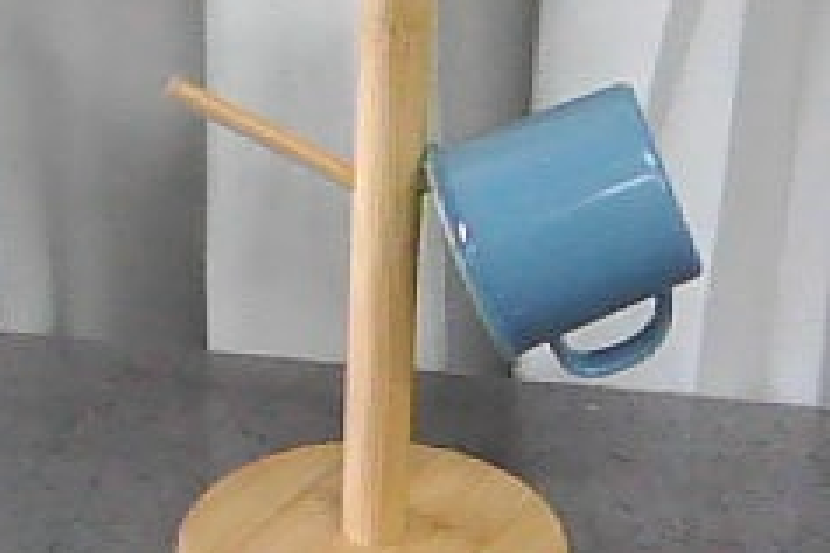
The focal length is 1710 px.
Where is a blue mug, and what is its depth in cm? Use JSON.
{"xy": [562, 218], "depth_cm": 50.3}
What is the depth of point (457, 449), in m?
0.65
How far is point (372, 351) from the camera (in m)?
0.55
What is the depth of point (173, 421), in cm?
66.7
